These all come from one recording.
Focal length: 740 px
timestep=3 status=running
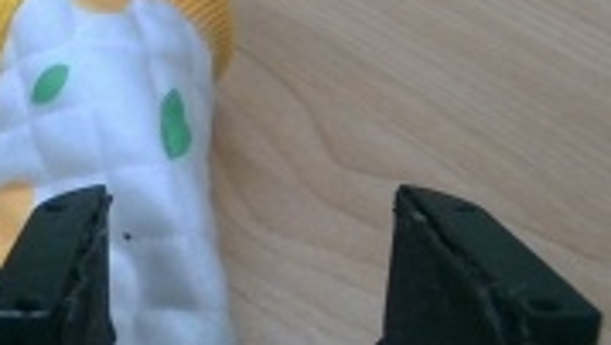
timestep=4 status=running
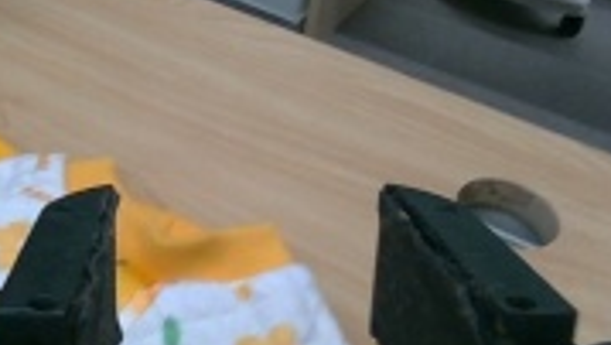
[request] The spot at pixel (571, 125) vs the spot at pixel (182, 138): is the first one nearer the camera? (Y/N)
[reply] N.
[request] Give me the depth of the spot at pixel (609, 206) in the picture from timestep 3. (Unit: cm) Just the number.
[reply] 17.3
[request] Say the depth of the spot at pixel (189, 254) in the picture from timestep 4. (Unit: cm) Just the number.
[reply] 28.4
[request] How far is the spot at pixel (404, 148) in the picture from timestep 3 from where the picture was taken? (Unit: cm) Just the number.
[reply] 18.1
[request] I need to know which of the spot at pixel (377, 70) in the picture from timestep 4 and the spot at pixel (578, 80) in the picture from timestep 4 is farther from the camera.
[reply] spot at pixel (578, 80) in the picture from timestep 4
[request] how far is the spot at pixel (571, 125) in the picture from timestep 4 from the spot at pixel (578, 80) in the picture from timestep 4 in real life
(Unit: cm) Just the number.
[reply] 17.5
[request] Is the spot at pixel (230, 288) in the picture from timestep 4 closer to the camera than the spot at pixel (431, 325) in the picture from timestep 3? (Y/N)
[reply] N.
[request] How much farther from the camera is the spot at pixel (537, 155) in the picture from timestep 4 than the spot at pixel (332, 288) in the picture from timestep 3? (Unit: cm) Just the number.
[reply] 26.2
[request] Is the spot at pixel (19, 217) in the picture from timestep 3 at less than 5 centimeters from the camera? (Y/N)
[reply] N.
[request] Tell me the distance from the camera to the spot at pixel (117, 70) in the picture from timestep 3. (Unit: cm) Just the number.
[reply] 11.4
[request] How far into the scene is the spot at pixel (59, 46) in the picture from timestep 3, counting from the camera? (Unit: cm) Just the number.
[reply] 11.5
